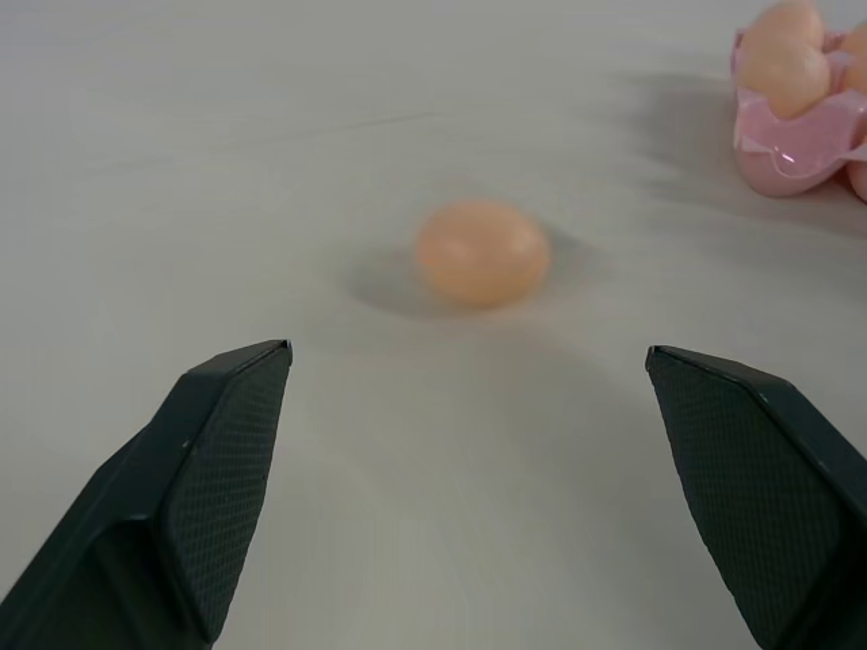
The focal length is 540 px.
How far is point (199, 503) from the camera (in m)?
0.063
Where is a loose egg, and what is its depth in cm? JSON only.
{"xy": [484, 252], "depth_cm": 18.6}
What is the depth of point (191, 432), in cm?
6.4
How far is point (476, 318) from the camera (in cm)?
20.0
